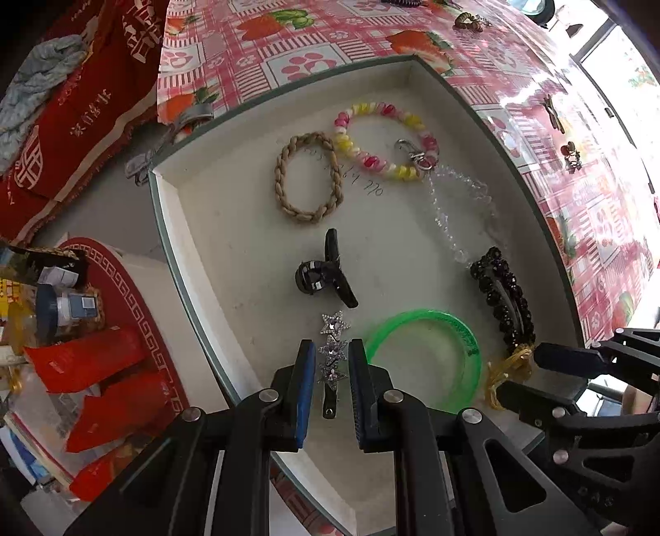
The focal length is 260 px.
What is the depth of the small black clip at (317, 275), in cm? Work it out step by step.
Physical size ≈ 2.4 cm
Edges: (296, 282), (340, 268)
Size in pixels = √((340 − 296)² + (282 − 268)²) = 46 px
Distance from the camera = focal length × physical size / size in pixels = 260 × 2.4 / 46 = 13.6 cm
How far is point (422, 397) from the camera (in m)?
0.139
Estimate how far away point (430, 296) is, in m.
0.143
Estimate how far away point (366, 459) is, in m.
0.138
